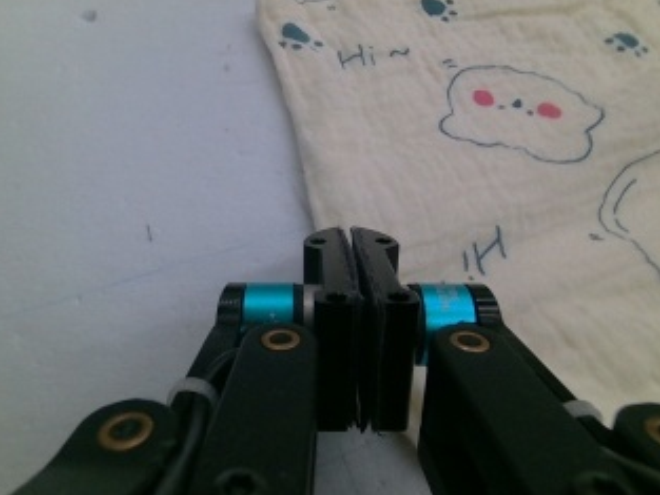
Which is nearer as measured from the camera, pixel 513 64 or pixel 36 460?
pixel 36 460

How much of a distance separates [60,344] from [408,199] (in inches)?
4.02

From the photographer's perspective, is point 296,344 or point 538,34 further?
point 538,34

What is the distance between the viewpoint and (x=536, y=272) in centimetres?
13.4

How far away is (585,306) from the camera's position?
130 millimetres

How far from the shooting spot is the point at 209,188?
0.437 ft

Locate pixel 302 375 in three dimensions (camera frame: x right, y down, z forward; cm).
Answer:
(-0.4, 1.7, 6.2)

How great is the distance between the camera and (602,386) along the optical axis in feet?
0.350

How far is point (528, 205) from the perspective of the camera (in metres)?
0.147

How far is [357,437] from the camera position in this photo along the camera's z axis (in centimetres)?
10.3

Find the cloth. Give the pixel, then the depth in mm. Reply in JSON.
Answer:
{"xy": [530, 173], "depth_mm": 150}

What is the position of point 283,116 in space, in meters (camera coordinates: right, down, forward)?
(-0.016, -0.044, 0.152)

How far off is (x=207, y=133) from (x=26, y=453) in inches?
3.88

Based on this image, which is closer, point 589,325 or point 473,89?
point 589,325

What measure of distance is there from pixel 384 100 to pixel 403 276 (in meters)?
0.080

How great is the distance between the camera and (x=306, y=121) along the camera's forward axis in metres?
0.153

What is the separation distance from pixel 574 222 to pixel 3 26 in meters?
0.208

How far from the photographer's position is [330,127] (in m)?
0.153
